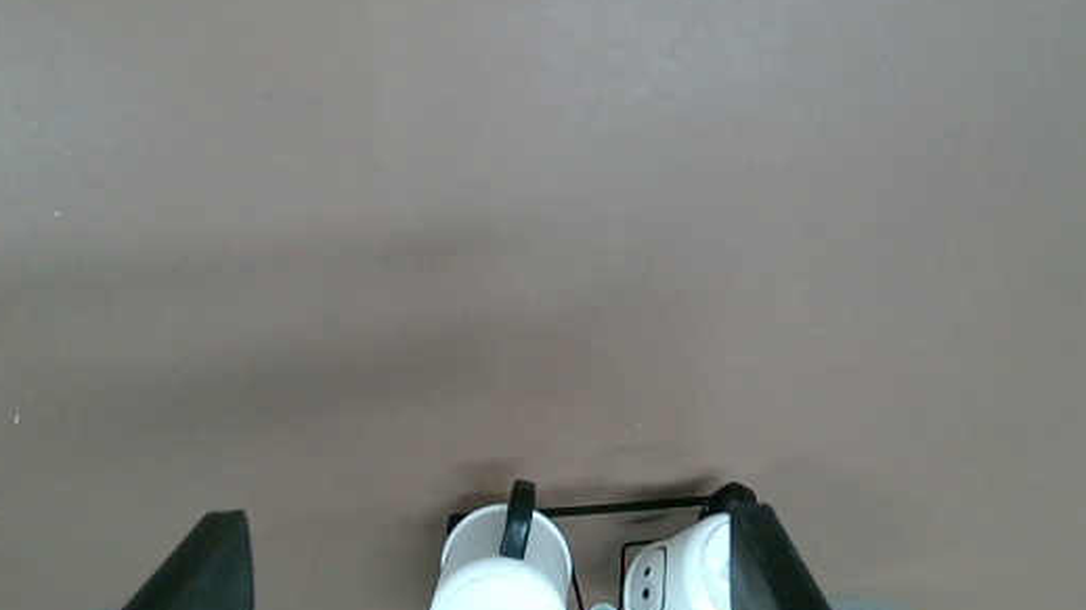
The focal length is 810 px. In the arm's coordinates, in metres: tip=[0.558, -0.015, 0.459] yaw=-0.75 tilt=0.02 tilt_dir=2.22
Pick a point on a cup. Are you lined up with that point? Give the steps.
Cup: at (506, 569)
Going straight down, the gripper lands at: (537, 236)
Error right in the image ≈ -0.019 m
Error up in the image ≈ -0.188 m
Image right, in the arm's axes = (cos(yaw), sin(yaw)) = (cos(-0.75), sin(-0.75)) = (0.732, -0.682)
Image up, in the arm's axes = (-sin(yaw), cos(yaw)) = (0.682, 0.732)
Move = error right · image right + error up · image up = -0.019 · (0.732, -0.682) + (-0.188) · (0.682, 0.732) = (-0.142, -0.125) m
Goal = tip + move = (0.558, -0.015) + (-0.142, -0.125) = (0.416, -0.140) m
Distance to move = √((-0.142)² + (-0.125)²) = 0.189 m
Lined up (within 0.02 m)? 0.189 ≥ 0.02, so no
